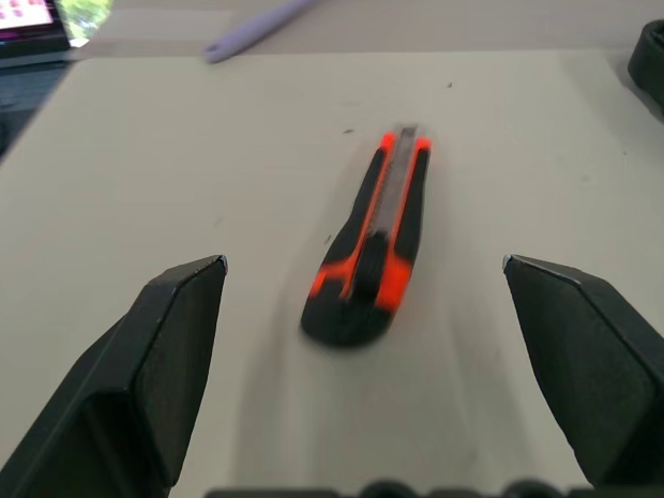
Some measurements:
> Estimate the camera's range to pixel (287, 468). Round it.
approximately 14 cm
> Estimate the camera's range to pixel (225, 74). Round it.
approximately 31 cm
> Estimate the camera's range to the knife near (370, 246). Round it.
approximately 18 cm
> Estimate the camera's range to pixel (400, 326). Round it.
approximately 18 cm
